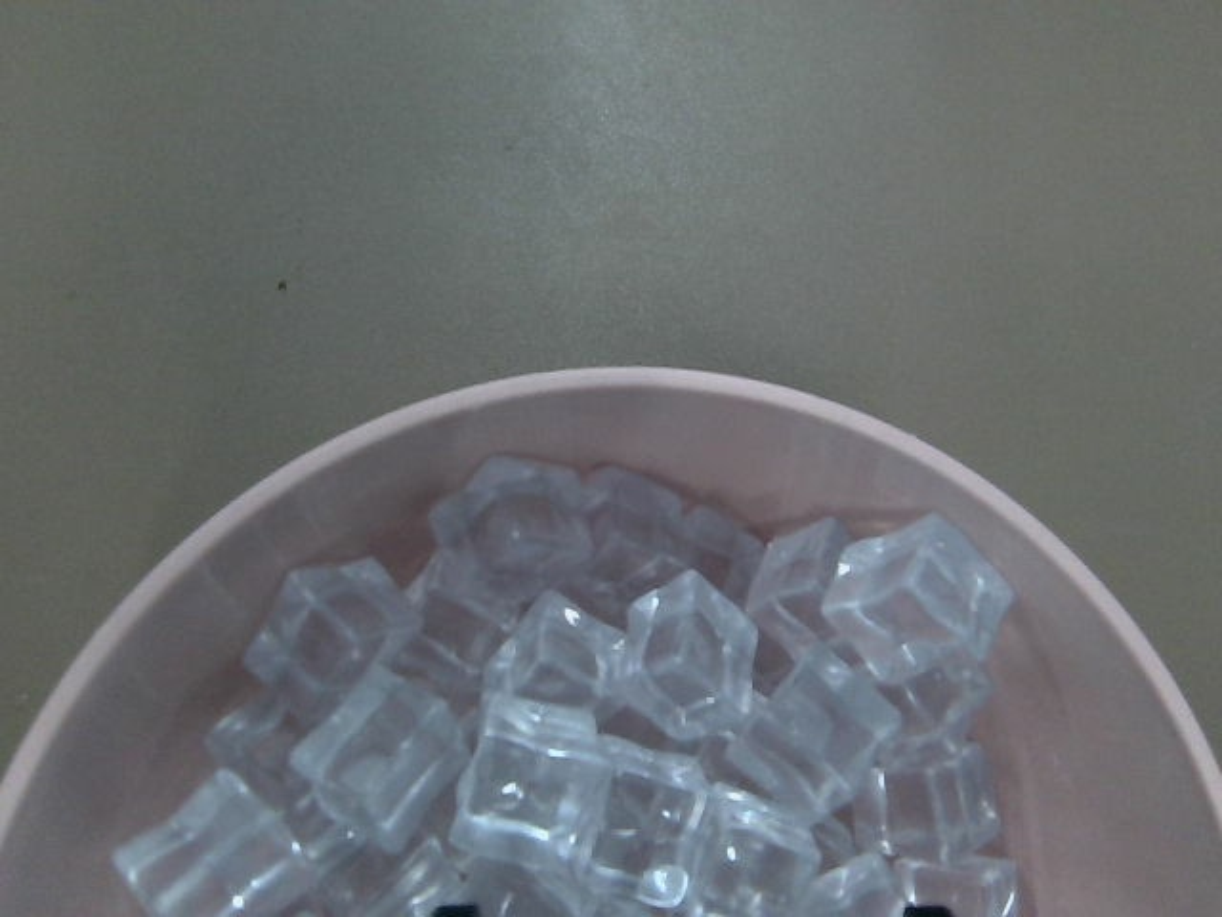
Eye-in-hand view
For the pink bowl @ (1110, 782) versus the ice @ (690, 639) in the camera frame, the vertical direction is down.
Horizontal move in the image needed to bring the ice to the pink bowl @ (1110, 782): right.
